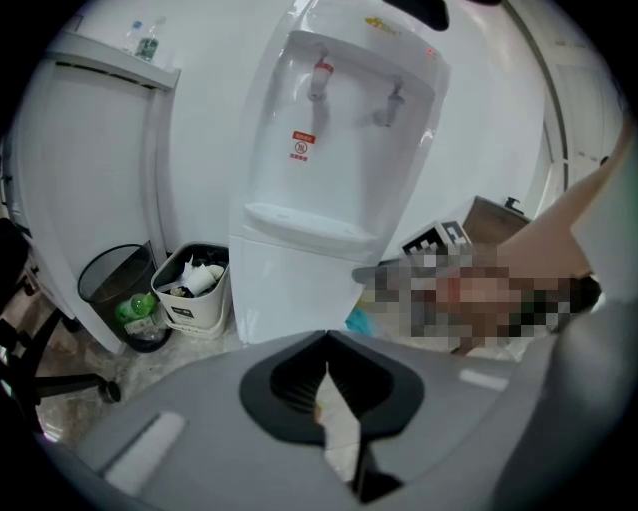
Euclidean distance the point at (x=195, y=344) to the point at (x=272, y=138) (inches): 22.8
white bin visible: yep
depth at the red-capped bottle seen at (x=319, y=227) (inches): no red-capped bottle visible
